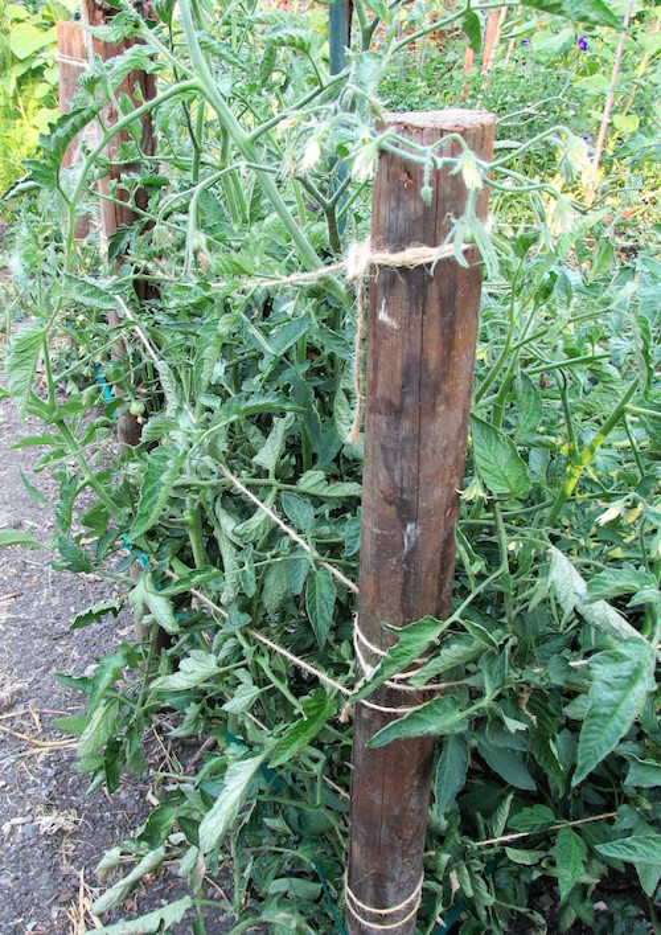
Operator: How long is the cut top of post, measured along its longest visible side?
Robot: About 76 mm
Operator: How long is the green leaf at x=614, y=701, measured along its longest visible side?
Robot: About 104 mm
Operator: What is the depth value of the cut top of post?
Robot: About 815 mm
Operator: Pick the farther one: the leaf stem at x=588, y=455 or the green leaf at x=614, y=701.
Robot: The leaf stem
